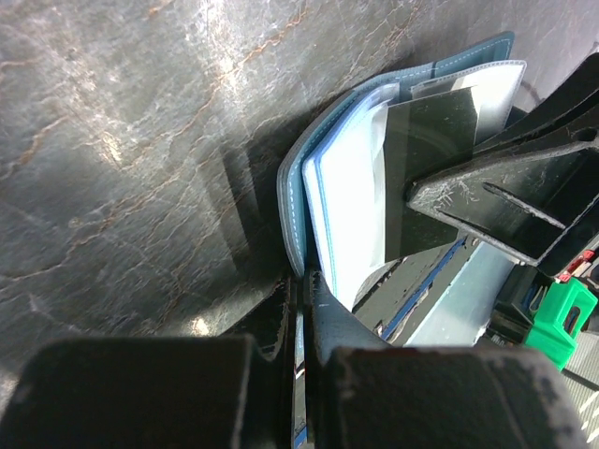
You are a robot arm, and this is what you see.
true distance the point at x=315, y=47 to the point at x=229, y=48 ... 3.4cm
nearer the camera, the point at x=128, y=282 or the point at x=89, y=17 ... the point at x=89, y=17
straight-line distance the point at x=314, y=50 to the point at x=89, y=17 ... 6.6cm
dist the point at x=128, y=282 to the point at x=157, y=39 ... 6.0cm
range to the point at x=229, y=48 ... 9.3cm
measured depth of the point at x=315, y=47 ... 11.6cm
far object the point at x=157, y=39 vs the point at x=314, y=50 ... the point at x=314, y=50
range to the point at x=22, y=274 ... 7.7cm
